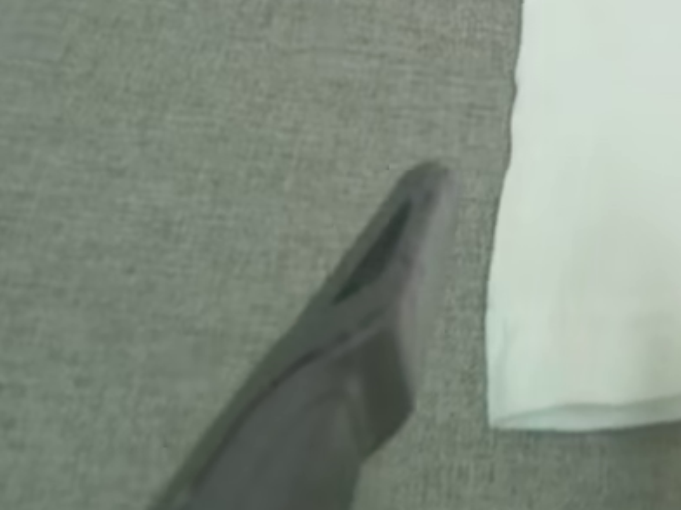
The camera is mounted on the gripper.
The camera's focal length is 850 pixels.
Q: Pixel (44, 84) vs pixel (23, 481): is the first one farther from the camera?
A: Yes.
Q: Pixel (528, 30) vs pixel (435, 198): is the first one farther from the camera?
A: Yes.
Q: How far from the camera would you say pixel (66, 231) is? Measure in m.
A: 0.152 m.
Q: what depth is pixel (495, 193) at
Measure in m.
A: 0.151 m.
Q: What's the distance to pixel (235, 134) from the camera position? Measure in m.
A: 0.159 m.
